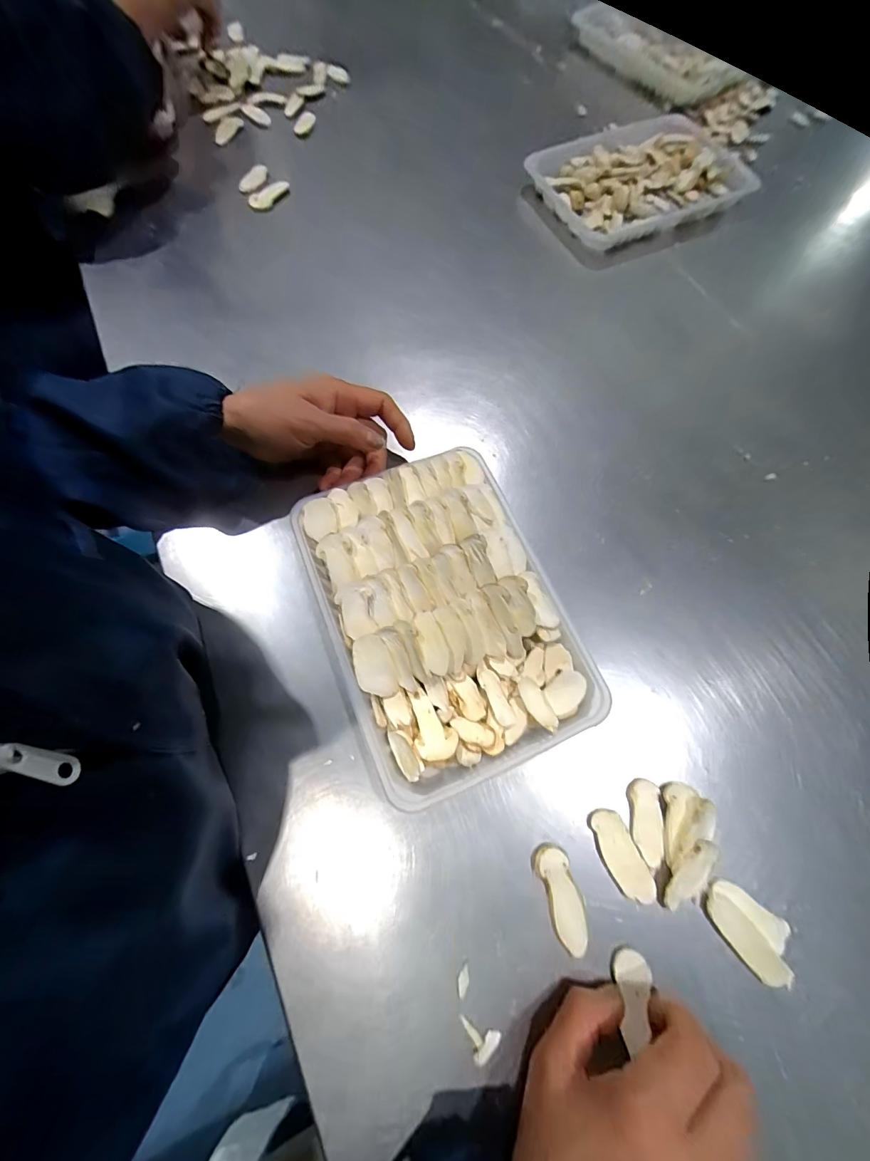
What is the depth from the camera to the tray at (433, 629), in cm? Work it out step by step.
Edges: (377, 474), (510, 769)
Physical size across the view ≈ 23.5 cm
Apparent size = √((510 - 377)² + (769 - 474)²) = 324 px
Focal length ≈ 410 px
Depth = focal length · physical size / apparent size = 410 · 23.5 / 324 = 29.7 cm
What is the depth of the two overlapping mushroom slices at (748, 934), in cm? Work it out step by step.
Edges: (710, 884), (794, 977)
Physical size across the view ≈ 7.6 cm
Apparent size = √((794 - 710)² + (977 - 884)²) = 125 px
Depth = focal length · physical size / apparent size = 410 · 7.6 / 125 = 24.9 cm
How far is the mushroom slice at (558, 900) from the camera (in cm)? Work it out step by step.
Edges: (544, 844), (583, 958)
Physical size across the view ≈ 7.4 cm
Apparent size = √((583 - 544)² + (958 - 844)²) = 120 px
Depth = focal length · physical size / apparent size = 410 · 7.4 / 120 = 25.3 cm
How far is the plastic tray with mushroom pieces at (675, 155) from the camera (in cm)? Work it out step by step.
Edges: (552, 213), (731, 154)
Physical size across the view ≈ 21.6 cm
Apparent size = √((731 - 552)² + (213 - 154)²) = 188 px
Depth = focal length · physical size / apparent size = 410 · 21.6 / 188 = 47.1 cm
